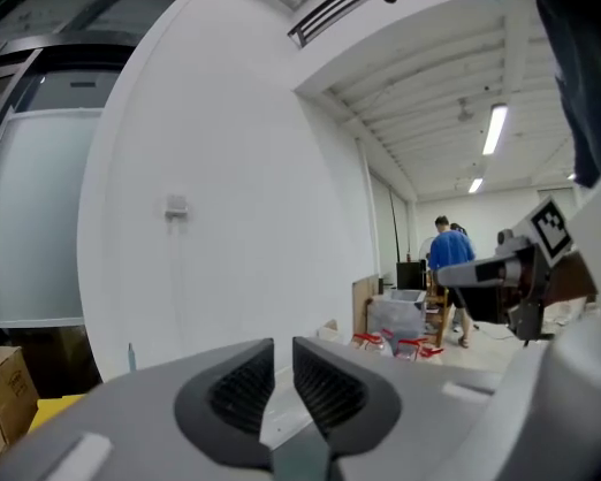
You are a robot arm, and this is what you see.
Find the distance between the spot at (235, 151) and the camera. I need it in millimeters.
About 803 mm

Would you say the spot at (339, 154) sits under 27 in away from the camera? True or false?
False

